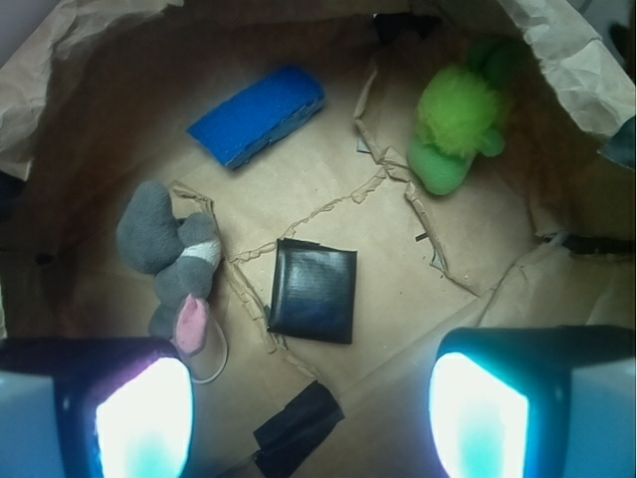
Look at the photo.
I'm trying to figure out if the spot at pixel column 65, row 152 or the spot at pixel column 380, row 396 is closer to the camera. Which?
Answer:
the spot at pixel column 65, row 152
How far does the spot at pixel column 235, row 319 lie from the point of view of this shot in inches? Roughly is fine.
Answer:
7 inches
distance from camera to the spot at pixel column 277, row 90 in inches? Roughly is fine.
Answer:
7 inches
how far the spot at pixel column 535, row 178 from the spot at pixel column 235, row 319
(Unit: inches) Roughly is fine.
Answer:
7 inches
